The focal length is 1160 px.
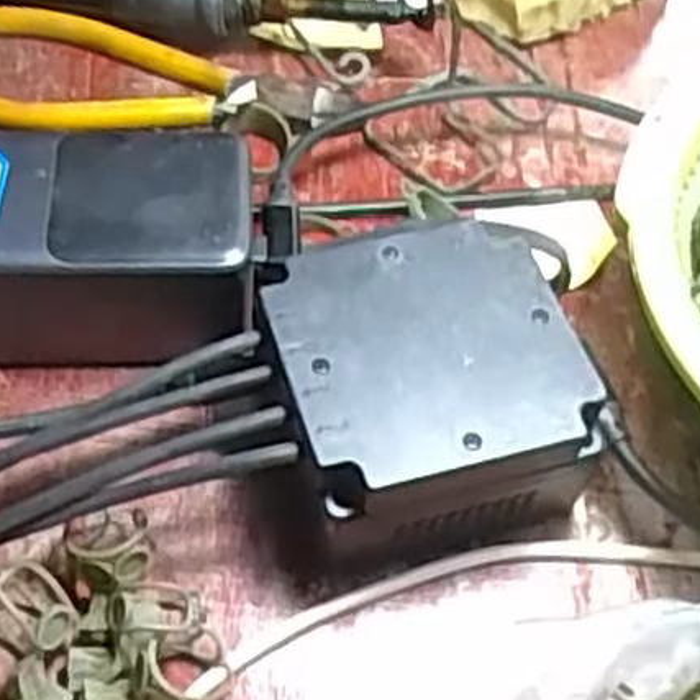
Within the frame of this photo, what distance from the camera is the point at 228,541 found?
322mm

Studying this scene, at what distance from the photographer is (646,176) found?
0.324 m

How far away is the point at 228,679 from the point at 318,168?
0.605 ft

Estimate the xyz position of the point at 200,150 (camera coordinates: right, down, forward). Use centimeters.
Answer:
(-4.4, -5.9, 33.8)

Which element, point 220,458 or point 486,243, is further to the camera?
point 486,243

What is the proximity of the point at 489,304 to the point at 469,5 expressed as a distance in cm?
18.1

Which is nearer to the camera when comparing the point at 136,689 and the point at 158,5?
the point at 136,689

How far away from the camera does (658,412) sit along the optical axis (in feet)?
1.197

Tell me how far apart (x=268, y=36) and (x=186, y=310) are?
14.6 cm

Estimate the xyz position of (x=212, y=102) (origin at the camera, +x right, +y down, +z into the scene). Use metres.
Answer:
(-0.048, -0.087, 0.402)

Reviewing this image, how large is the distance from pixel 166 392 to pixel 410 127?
16.8 cm

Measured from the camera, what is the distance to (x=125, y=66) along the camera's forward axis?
0.425 metres

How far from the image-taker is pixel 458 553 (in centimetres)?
32.0

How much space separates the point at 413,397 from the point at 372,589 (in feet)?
0.183

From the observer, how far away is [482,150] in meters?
0.415

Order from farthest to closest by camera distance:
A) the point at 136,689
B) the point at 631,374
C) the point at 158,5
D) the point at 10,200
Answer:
the point at 158,5, the point at 631,374, the point at 10,200, the point at 136,689

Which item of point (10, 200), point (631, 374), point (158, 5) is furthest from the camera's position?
point (158, 5)

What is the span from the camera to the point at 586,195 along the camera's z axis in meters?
0.408

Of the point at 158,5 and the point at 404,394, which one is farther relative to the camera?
the point at 158,5

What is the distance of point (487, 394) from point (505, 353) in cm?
1.5

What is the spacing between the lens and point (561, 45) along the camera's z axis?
1.487 feet

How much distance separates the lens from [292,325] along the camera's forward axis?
304 millimetres

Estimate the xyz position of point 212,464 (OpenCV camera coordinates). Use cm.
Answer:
(-3.5, 2.9, 29.5)
